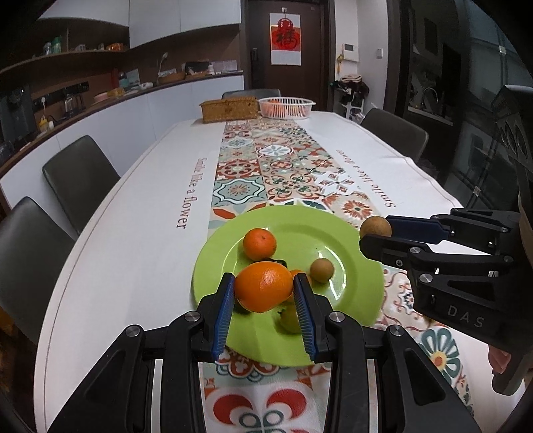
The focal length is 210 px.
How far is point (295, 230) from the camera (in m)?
0.282
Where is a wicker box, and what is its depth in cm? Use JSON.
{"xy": [243, 107], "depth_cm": 79.0}
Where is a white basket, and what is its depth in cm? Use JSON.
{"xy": [282, 107], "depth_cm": 78.1}
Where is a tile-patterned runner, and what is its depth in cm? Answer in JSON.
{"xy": [270, 163], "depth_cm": 46.2}
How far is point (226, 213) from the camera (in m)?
0.328
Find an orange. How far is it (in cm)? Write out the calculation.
Location: (263, 284)
Opposite edges: (238, 301), (287, 269)
Size in pixels = √((287 − 238)² + (301 − 269)²) = 59 px
True size ≈ 3.1 cm
Distance = focal length × true size / size in pixels = 210 × 3.1 / 59 = 11.0 cm
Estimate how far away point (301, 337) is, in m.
0.169
